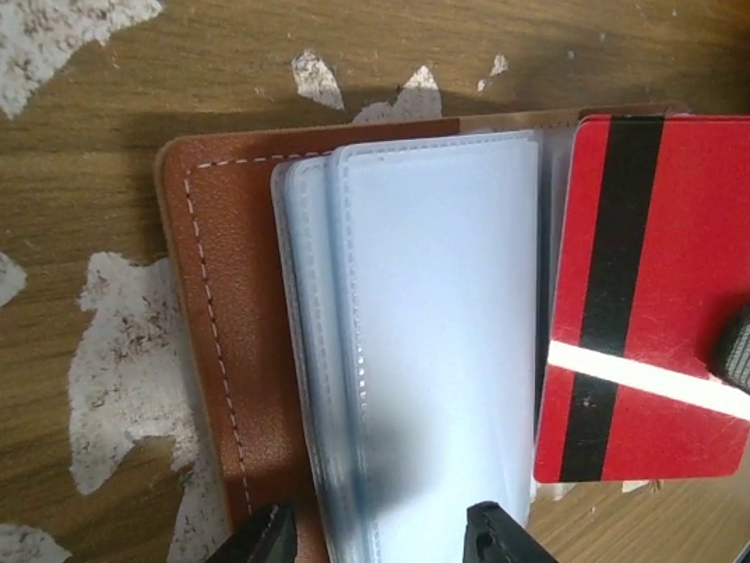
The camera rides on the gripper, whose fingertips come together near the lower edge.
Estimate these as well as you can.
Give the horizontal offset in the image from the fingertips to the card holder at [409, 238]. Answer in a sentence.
The side-to-side move that centers the gripper on the card holder at [409, 238] is 0.5 centimetres to the right.

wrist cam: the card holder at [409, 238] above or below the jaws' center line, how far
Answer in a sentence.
In the wrist view, the vertical jog that puts the tool tip in line with the card holder at [409, 238] is 4.9 centimetres up.

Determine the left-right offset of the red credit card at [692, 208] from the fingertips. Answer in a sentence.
Measured left/right from the fingertips, the red credit card at [692, 208] sits 6.5 centimetres to the right.

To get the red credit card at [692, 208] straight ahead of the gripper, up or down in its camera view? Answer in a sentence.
The gripper, to aim squarely at the red credit card at [692, 208], must move in the image up.

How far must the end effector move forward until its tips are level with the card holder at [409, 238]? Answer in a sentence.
The forward distance from the fingertips along the approach axis to the card holder at [409, 238] is 1.7 centimetres.

